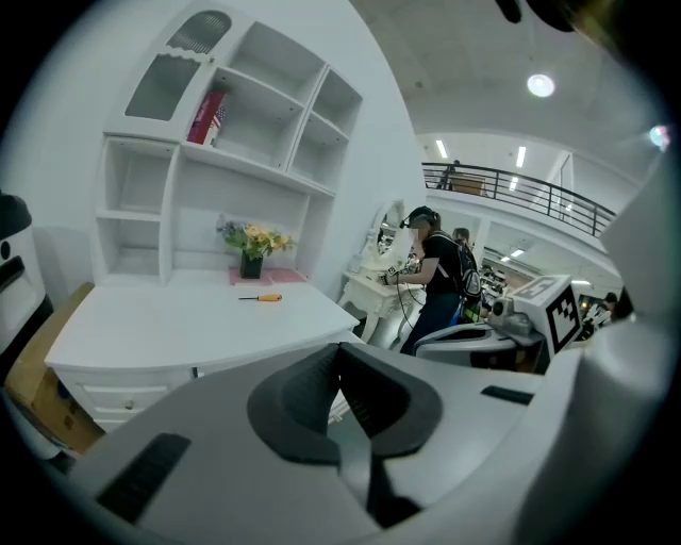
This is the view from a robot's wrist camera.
1. The screwdriver seen at [262, 298] further away than the spot at [455, 161]?
No.
2. depth of the spot at [432, 158]
Report lengths in cm. Round it. Spell it out.
Three hundred eighty-one centimetres.
3. How do the spot at [298, 340] and the spot at [458, 253] compare, which is closer to the camera?
The spot at [298, 340].
4. Camera distance of the spot at [331, 166] (cm)? Round it. Spell it out.
Eighty-two centimetres.
5. Tell me how far into the scene the spot at [318, 195] sits, measured from the camera. Report lengths in cm. Round it. Spell it out.
Eighty-seven centimetres.
6. The spot at [273, 137] is how far from the camera (cm)? Round it. Spell it out.
Sixty-eight centimetres.
7. Distance from the screwdriver seen at [262, 298] to the spot at [273, 137] (cm)? Round it. Spell it out.
Eighty-two centimetres.
8. How far does the spot at [432, 158] sit from the spot at [458, 253] (cm)? Round it. Spell it out.
Four hundred sixty-six centimetres.
